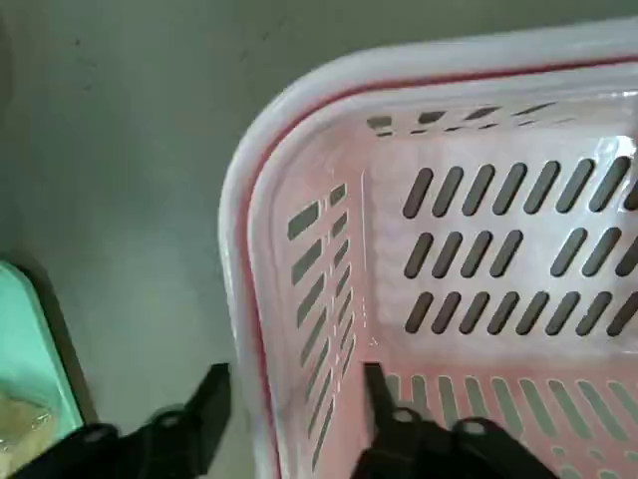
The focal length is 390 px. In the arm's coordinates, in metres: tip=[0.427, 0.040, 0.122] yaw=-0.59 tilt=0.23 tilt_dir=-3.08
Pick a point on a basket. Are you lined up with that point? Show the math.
Basket: at (429, 207)
Where the gripper would land: (299, 376)
Offset right in the image ≈ 0.057 m
Offset up in the image ≈ 0.051 m
Image right, in the arm's axes = (cos(yaw), sin(yaw)) = (cos(-0.59), sin(-0.59)) = (0.831, -0.556)
Image up, in the arm's axes = (-sin(yaw), cos(yaw)) = (0.556, 0.831)
Move = offset right * image right + offset up * image up = 0.057 * (0.831, -0.556) + 0.051 * (0.556, 0.831) = (0.076, 0.011) m
Target = tip + move = (0.427, 0.040) + (0.076, 0.011) = (0.503, 0.051) m
Length of the move = sqrt(0.076^2 + 0.011^2) = 0.077 m
Lined up (within 0.02 m)? 0.077 >= 0.02, so no
